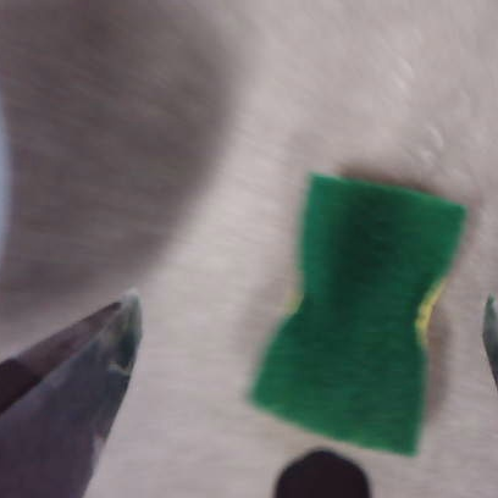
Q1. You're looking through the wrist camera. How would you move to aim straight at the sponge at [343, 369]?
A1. right 1.2 centimeters, then down 6.2 centimeters

